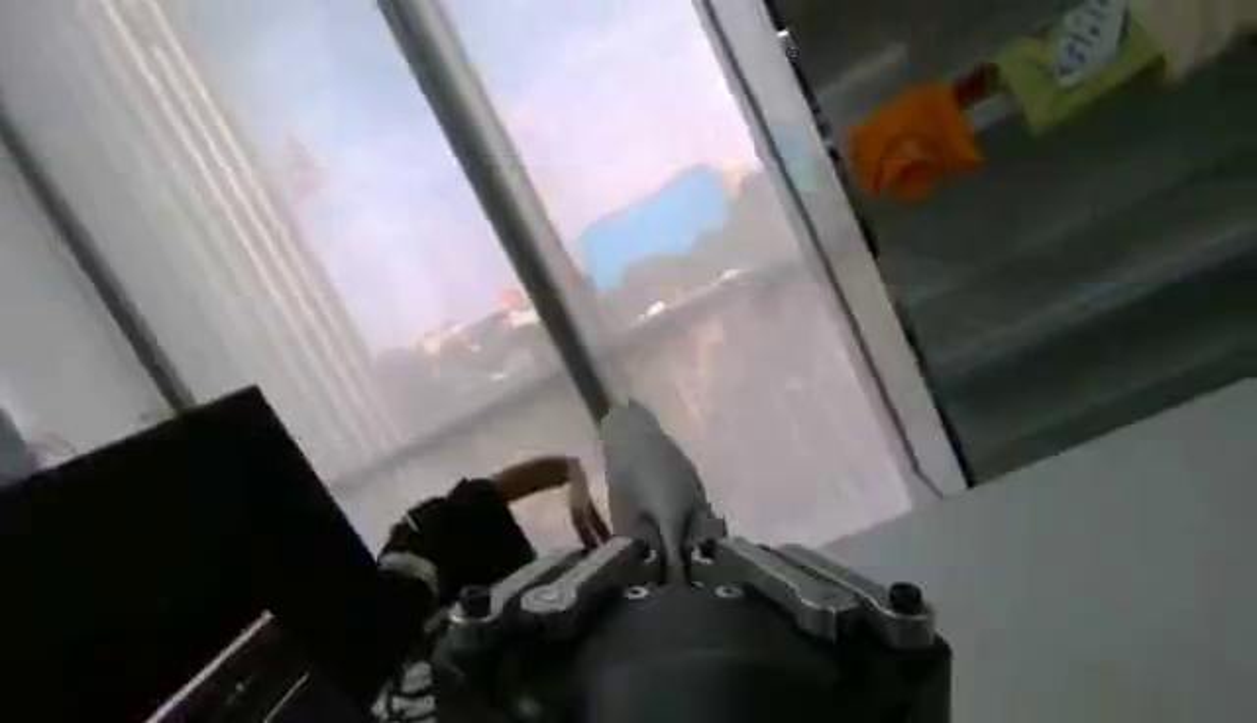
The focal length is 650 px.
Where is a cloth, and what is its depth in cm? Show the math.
Location: (914, 146)
Endpoints: (888, 105), (934, 188)
Size in pixels = √((934 - 888)² + (188 - 105)²) = 95 px
Real size ≈ 15.4 cm
Depth = focal length × real size / size in pixels = 650 × 15.4 / 95 = 105.4 cm
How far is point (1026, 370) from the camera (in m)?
1.441
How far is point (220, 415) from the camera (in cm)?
59.5
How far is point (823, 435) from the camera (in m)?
1.776
